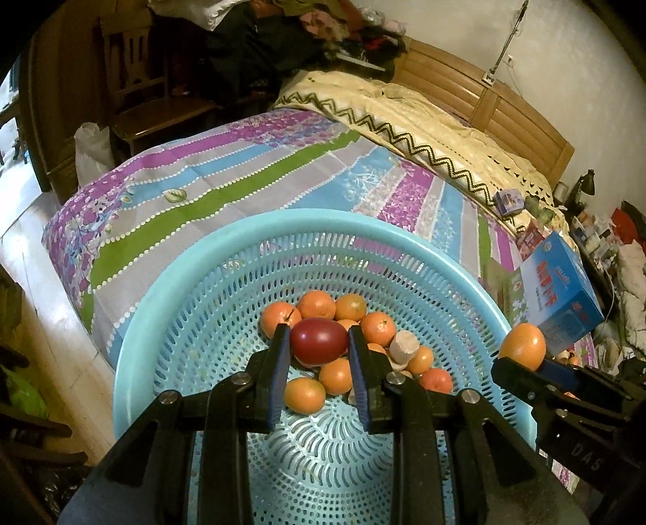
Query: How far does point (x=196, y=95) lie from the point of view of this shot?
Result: ~0.808 metres
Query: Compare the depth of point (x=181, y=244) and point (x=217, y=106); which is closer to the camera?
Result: point (x=181, y=244)
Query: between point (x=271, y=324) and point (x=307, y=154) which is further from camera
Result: point (x=307, y=154)
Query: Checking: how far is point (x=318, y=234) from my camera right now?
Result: ~0.245 metres
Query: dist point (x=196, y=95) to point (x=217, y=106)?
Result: ~0.181 metres
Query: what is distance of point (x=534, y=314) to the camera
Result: ~0.250 metres
